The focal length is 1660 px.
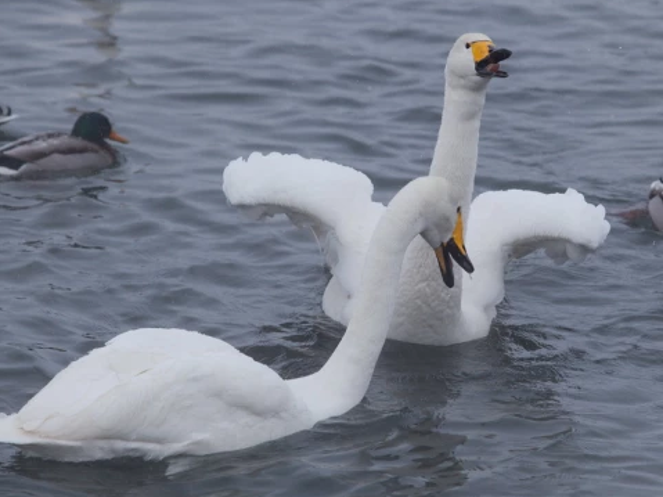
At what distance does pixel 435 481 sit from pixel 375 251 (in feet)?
4.09

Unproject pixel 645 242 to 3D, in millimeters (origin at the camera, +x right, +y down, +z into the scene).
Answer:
(2301, -41, 12179)

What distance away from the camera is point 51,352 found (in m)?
9.49

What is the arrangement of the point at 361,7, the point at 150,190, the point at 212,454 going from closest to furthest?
the point at 212,454, the point at 150,190, the point at 361,7

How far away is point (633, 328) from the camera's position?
10317 millimetres

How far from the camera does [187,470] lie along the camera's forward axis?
7.92m

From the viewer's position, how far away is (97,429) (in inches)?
301

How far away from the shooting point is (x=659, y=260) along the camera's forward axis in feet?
38.8

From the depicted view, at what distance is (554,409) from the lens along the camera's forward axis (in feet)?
29.6

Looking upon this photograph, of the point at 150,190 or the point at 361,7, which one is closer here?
the point at 150,190

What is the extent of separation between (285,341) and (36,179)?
12.6 feet

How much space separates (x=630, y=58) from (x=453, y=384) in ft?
26.3

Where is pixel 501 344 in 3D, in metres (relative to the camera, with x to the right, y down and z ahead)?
(1.03, 0.58, 10.03)

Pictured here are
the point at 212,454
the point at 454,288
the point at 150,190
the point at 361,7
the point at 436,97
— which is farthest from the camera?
the point at 361,7

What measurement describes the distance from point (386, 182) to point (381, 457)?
5005 millimetres

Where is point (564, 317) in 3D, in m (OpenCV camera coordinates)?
(1.47, 0.44, 10.53)

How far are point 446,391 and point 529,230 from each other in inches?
52.5

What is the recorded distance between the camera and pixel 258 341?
991 cm

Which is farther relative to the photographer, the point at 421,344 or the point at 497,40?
the point at 497,40

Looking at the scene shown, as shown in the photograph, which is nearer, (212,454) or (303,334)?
(212,454)

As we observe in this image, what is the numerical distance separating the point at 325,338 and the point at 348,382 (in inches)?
62.2

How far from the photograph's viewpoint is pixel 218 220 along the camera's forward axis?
12151 millimetres

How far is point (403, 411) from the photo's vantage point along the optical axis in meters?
8.86
